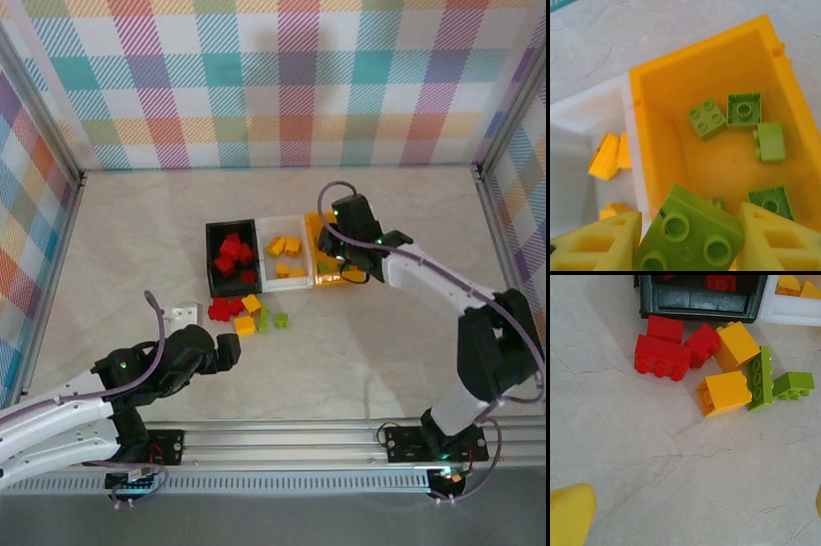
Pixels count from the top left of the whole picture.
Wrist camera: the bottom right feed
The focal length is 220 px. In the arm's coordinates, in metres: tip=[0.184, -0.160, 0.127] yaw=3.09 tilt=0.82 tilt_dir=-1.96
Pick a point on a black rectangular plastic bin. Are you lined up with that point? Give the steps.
Black rectangular plastic bin: pixel (695, 300)
Where the gripper would land if lowered vertically: (661, 487)
Offset right in the picture ≈ 0.016 m
Offset up in the picture ≈ 0.170 m
Picture right, in the arm's axes = (cos(yaw), sin(yaw)) = (cos(3.09), sin(3.09)) = (-0.999, 0.052)
Picture up, in the arm's axes = (-sin(yaw), cos(yaw)) = (-0.052, -0.999)
Move = offset right × picture right + offset up × picture up = 0.016 × (-0.999, 0.052) + 0.170 × (-0.052, -0.999) = (-0.025, -0.169) m
Target = tip + move = (0.184, -0.160) + (-0.025, -0.169) = (0.159, -0.329) m
Length of the move = √((-0.025)² + (-0.169)²) = 0.171 m
Lined up (within 0.02 m)? 0.171 ≥ 0.02, so no
